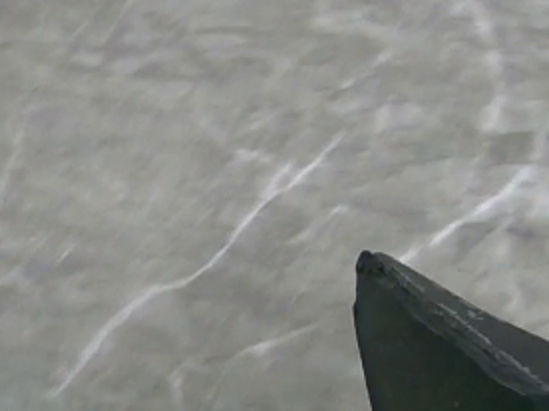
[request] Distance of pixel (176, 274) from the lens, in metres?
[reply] Pixel (176, 274) sits 0.243 m from the camera.
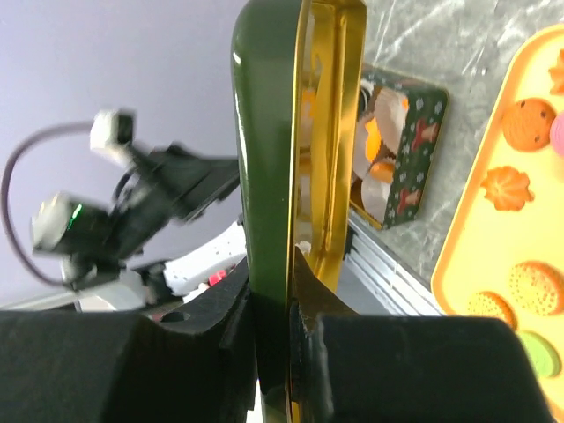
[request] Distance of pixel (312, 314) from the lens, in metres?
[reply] Pixel (312, 314) sits 0.077 m from the camera.
